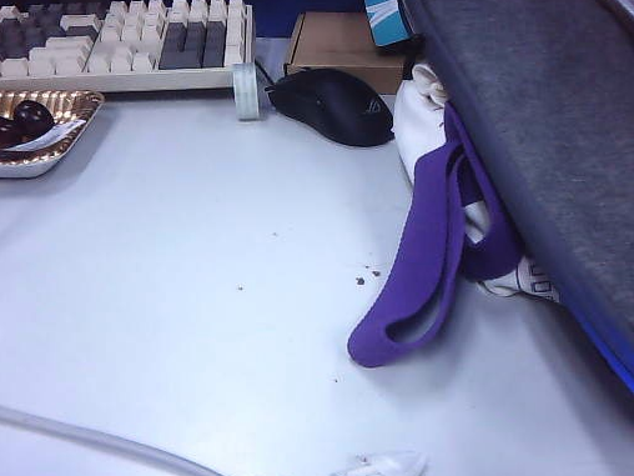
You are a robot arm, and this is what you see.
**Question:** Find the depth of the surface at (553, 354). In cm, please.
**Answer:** 28.2 cm.

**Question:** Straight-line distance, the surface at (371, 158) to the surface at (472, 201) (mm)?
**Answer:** 153 mm.

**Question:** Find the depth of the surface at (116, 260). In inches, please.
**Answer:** 13.7 in.

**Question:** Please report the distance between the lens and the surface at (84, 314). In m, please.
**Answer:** 0.311 m.

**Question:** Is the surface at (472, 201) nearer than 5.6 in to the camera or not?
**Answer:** No.

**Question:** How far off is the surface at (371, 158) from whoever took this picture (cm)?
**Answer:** 45.1 cm.

